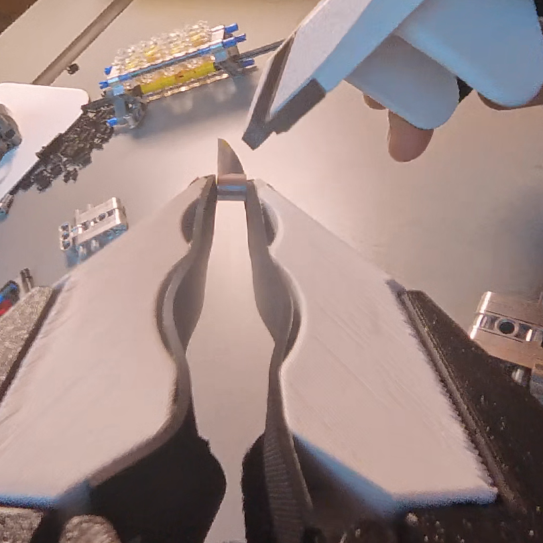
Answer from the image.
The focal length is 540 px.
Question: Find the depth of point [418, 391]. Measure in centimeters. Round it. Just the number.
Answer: 8

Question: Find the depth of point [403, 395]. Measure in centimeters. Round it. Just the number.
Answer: 8

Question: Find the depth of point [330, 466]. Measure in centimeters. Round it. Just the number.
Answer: 7

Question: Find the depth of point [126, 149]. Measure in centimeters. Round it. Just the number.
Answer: 35

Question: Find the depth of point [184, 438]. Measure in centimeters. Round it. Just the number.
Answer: 7

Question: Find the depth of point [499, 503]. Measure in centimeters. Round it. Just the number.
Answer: 7

